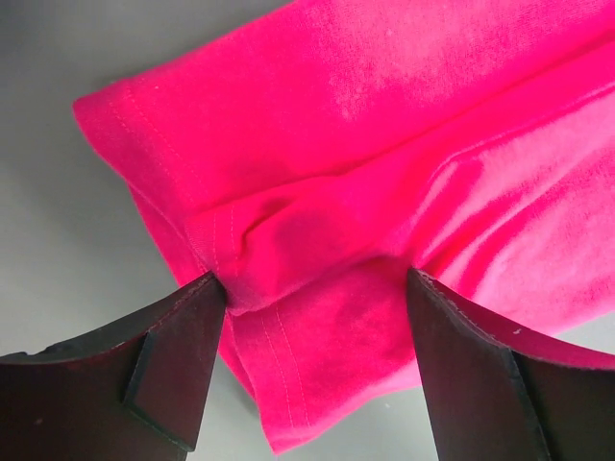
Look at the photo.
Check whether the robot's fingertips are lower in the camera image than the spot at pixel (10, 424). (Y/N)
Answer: N
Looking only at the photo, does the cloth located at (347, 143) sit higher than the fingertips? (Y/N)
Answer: Y
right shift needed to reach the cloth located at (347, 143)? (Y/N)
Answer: Y
